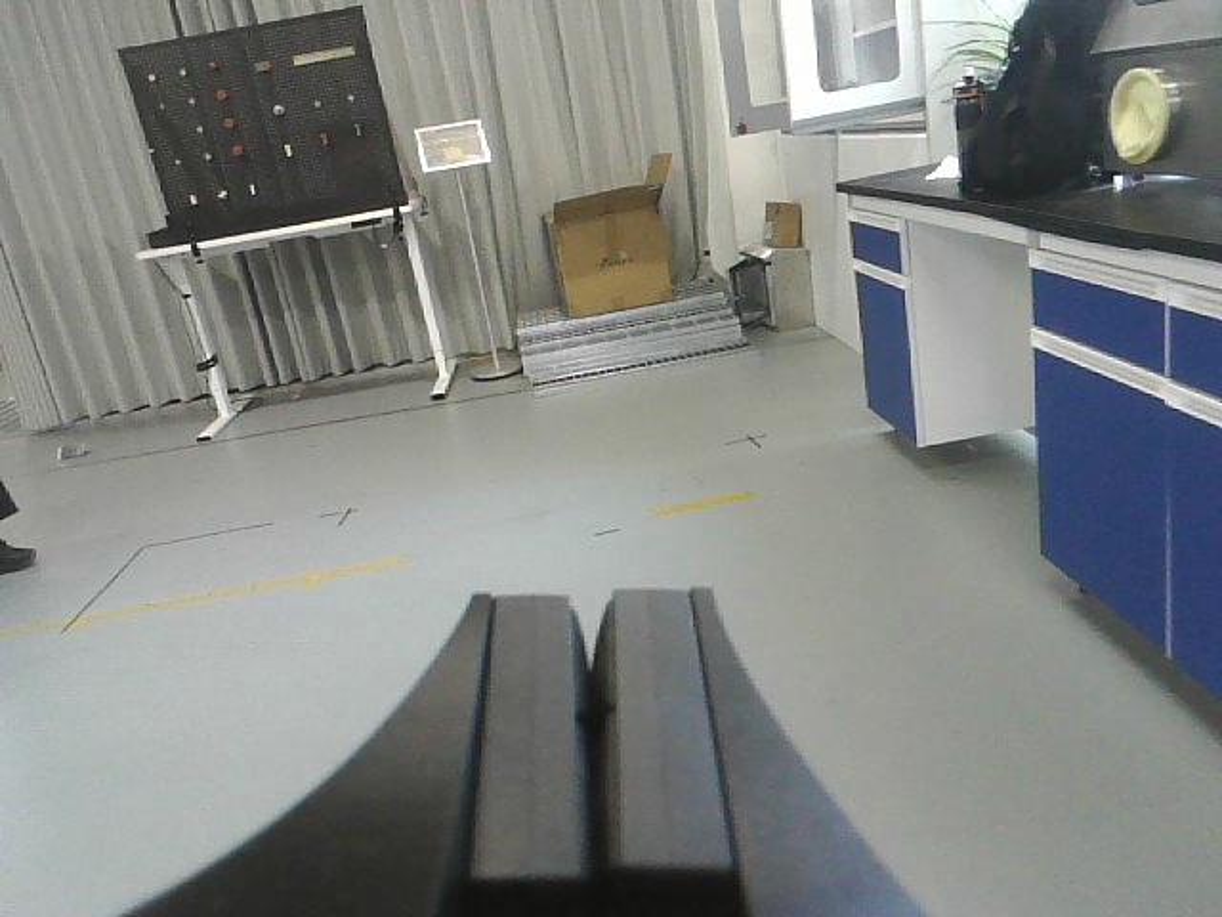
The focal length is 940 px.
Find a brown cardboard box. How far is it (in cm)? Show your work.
Pixel: (608, 234)
Endpoints: (607, 191), (630, 305)
Apparent span = √((630 - 607)² + (305 - 191)²) = 116 px
Real span ≈ 51.9 cm
Depth = focal length × real span / apparent span = 940 × 51.9 / 116 = 420.6 cm
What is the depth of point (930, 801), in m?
1.391
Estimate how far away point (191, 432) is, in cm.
426.4
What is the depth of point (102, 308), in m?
4.649
